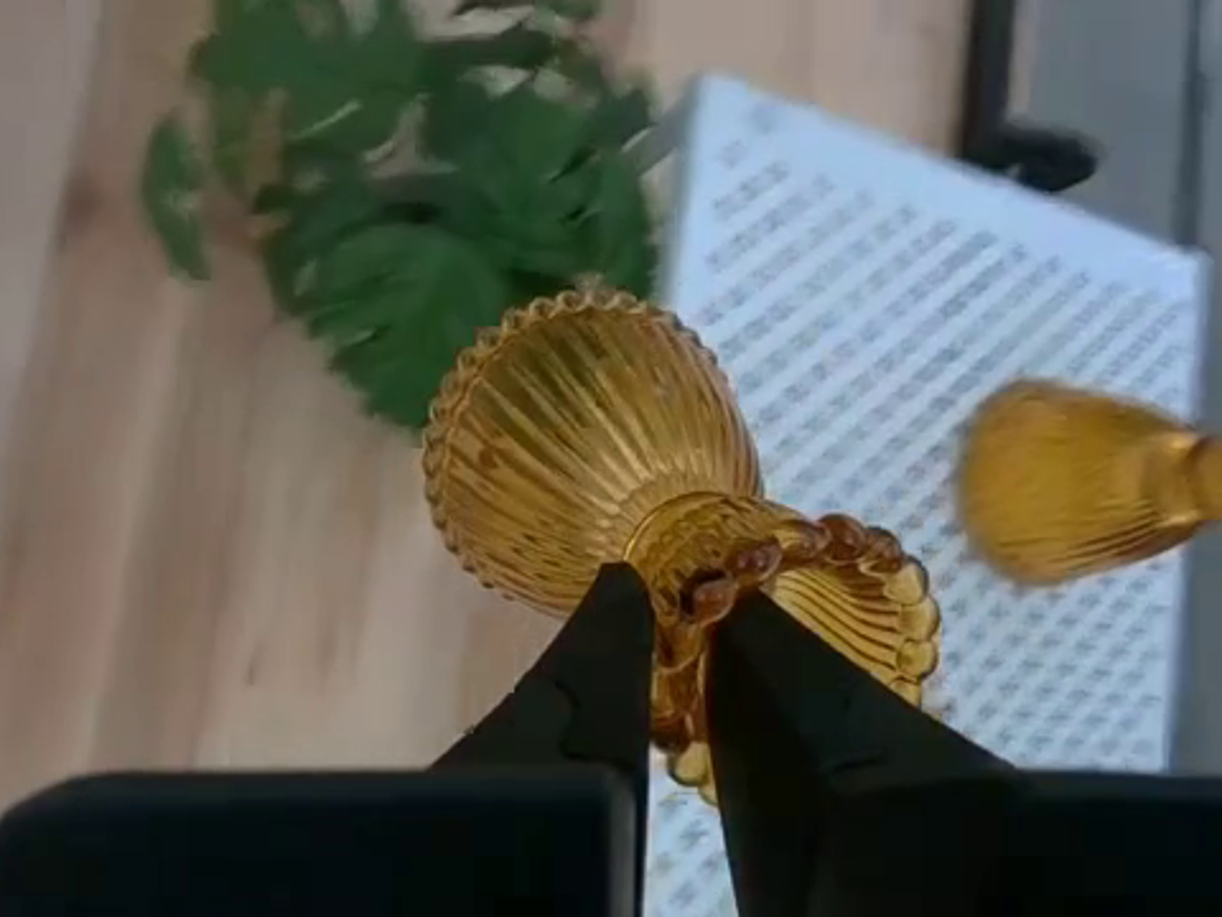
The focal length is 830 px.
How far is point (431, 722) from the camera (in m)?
0.336
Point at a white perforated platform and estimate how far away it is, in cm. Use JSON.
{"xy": [887, 284], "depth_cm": 25.7}
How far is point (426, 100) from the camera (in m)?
0.242
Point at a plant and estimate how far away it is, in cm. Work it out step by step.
Position in the image: (418, 151)
Edge pixels: (148, 213), (650, 213)
Span in pixels = 650 − 148 = 502 px
Real span ≈ 14.4 cm
Depth = focal length × real span ÷ span in pixels = 830 × 14.4 ÷ 502 = 23.8 cm
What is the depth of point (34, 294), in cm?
29.2
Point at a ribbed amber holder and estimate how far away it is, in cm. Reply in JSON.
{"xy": [1095, 482], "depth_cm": 23.7}
